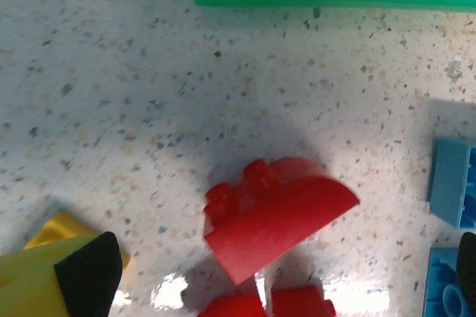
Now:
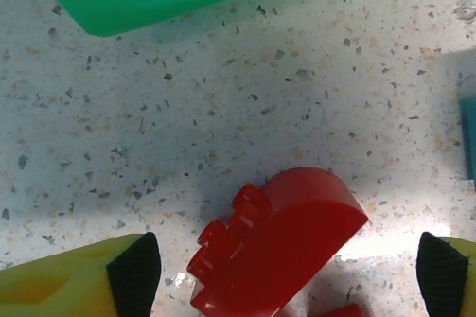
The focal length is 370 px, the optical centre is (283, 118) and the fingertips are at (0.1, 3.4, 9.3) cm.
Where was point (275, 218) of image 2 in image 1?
[288, 185]
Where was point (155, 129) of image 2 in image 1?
[193, 93]
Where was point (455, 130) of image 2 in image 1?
[425, 159]
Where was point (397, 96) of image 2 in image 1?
[390, 121]
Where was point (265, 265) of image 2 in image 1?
[271, 219]
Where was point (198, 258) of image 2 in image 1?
[214, 205]
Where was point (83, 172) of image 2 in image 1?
[118, 113]
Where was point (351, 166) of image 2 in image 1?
[341, 167]
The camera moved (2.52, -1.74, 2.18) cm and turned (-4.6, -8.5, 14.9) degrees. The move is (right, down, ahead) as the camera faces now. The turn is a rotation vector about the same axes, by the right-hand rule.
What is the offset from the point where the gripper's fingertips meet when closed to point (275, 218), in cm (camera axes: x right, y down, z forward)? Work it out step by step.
Same point in image 1: (288, 185)
Lens distortion: small
With the camera's turn undone = (288, 185) rotated by (4.6, 8.5, -14.9) degrees = (356, 145)
Parallax in x = 356 - 275 = 81 px
Pixels from centre = 356 - 283 = 73 px
Depth = (focal length · move right - pixels from centre · move ahead) / parallax = (370 · 2.52 - 73 · 2.18) / 81 = (932.4 - 159.14) / 81 = 773.26 / 81 = 9.5 cm
Right of the camera = (x - centre x) · depth / focal length = (275 - 283) · 9.5 / 370 = -0.2 cm
Down from the camera = (y - centre y) · depth / focal length = (218 - 118) · 9.5 / 370 = 2.6 cm
Offset = (right, down, depth) - fingertips = (-0.2, 2.6, 9.5) - (0.1, 3.4, 9.3) = (-0.3, -0.8, 0.2) cm
Between the fingers? maybe
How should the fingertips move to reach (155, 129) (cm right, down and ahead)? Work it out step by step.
Same point in image 1: (193, 93)
Lens distortion: small
With the camera's turn undone = (193, 93) rotated by (4.6, 8.5, -14.9) degrees = (241, 81)
Parallax in x = 241 - 155 = 86 px
Pixels from centre = 241 - 283 = -42 px
Depth = (focal length · move right - pixels from centre · move ahead) / parallax = (370 · 2.52 - (-42) · 2.18) / 86 = (932.4 - (-91.56)) / 86 = 1023.96 / 86 = 11.9 cm
Right of the camera = (x - centre x) · depth / focal length = (155 - 283) · 11.9 / 370 = -4.1 cm
Down from the camera = (y - centre y) · depth / focal length = (129 - 118) · 11.9 / 370 = 0.4 cm
Offset = (right, down, depth) - fingertips = (-4.1, 0.4, 11.9) - (0.1, 3.4, 9.3) = (-4.2, -3.0, 2.6) cm
Between the fingers? no
